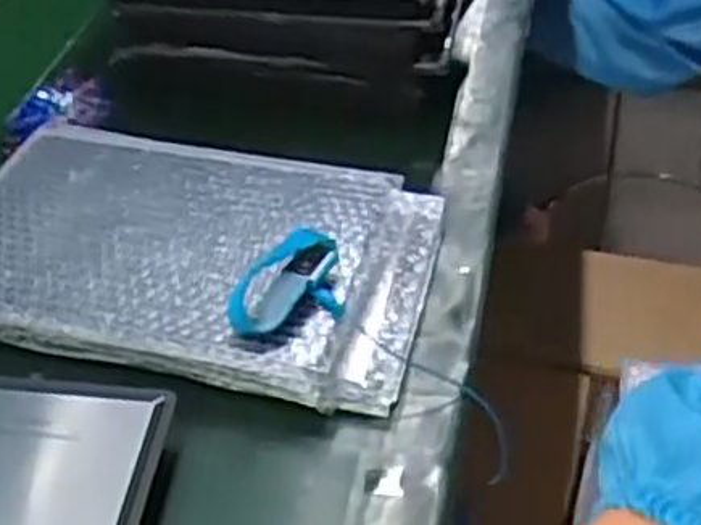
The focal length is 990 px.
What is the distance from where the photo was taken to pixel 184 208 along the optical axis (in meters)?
0.62

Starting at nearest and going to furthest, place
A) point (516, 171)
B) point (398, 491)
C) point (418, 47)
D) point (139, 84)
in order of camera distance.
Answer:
point (398, 491), point (418, 47), point (139, 84), point (516, 171)

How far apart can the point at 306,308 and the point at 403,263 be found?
3.46 inches

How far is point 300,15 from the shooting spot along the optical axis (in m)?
0.71

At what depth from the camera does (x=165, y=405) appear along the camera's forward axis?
0.52 meters

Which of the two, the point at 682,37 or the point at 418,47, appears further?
the point at 682,37

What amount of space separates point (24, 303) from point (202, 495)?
14.9 cm

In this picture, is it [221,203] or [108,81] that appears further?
[108,81]

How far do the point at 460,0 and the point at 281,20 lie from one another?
159mm

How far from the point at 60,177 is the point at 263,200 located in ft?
0.46

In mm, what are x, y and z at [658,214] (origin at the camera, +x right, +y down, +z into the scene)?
(573, -89, 1872)

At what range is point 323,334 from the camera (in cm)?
54.1

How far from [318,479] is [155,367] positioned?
0.12m

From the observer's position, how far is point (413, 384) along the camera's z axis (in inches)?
21.76

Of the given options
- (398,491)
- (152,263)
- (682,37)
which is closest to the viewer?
(398,491)

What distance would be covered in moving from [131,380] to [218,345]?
0.219 feet

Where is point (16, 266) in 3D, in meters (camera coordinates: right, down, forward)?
(-0.198, 0.002, 0.581)

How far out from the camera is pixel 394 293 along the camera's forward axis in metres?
0.59

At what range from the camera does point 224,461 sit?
1.796 feet

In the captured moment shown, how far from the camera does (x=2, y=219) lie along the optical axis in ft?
2.02

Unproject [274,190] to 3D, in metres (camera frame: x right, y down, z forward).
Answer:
(-0.049, -0.046, 0.635)

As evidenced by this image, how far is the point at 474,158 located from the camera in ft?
2.36
